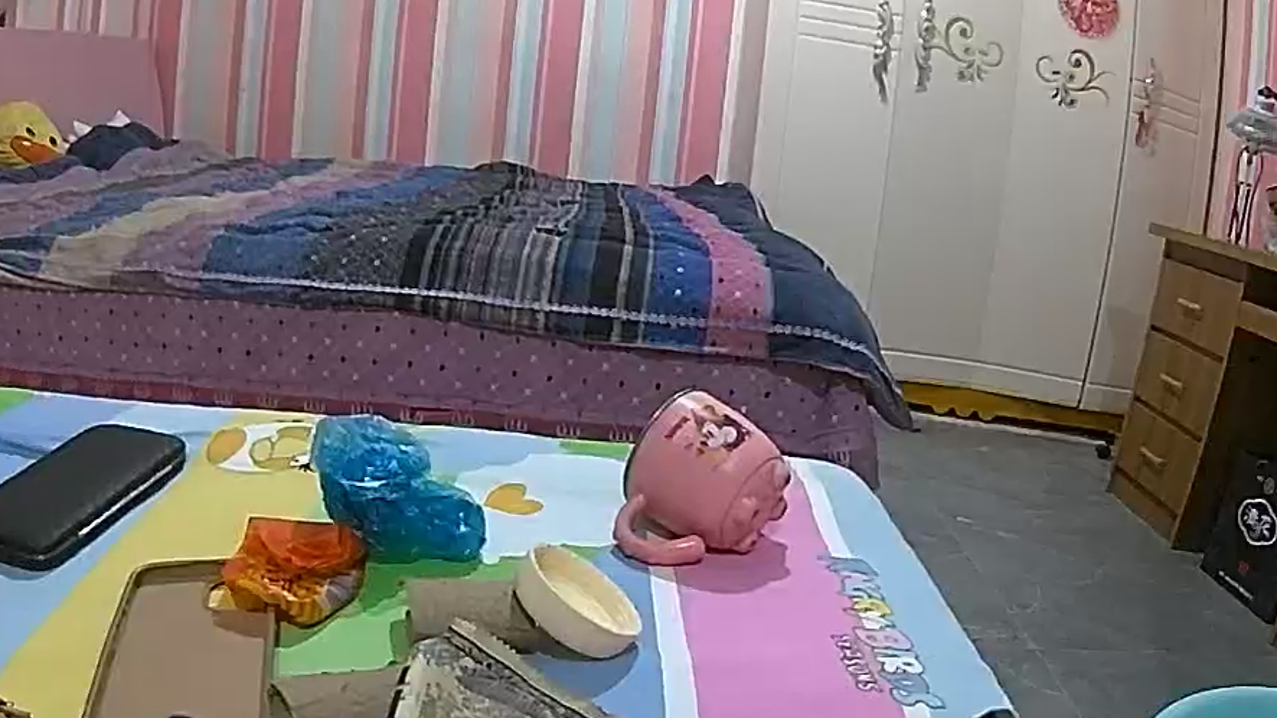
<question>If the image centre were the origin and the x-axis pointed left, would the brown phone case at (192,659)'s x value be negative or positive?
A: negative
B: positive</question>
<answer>B</answer>
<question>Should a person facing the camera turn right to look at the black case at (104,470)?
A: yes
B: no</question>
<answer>A</answer>
